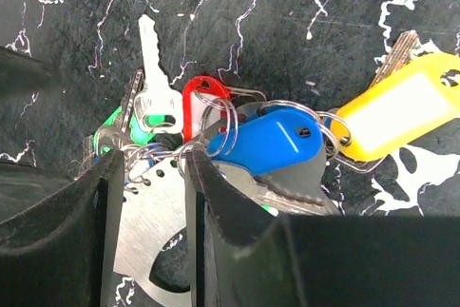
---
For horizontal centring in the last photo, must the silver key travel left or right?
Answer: Right.
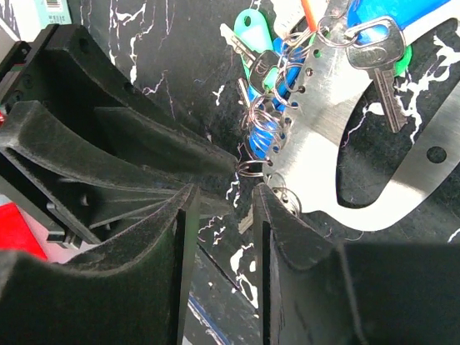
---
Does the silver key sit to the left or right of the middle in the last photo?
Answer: Right.
